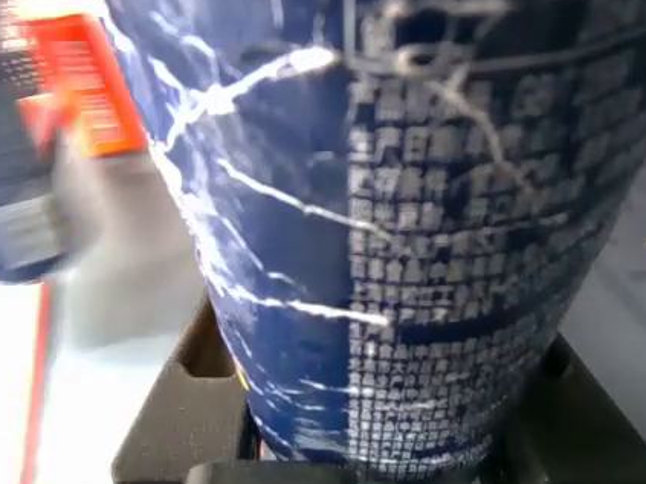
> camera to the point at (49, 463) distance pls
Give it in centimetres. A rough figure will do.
23 centimetres
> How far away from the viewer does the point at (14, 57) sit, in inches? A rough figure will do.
6 inches
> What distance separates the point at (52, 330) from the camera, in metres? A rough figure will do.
0.28 metres
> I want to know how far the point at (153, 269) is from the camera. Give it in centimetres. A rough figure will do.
30 centimetres
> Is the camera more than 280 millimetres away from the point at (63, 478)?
no
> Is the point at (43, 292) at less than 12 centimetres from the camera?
no
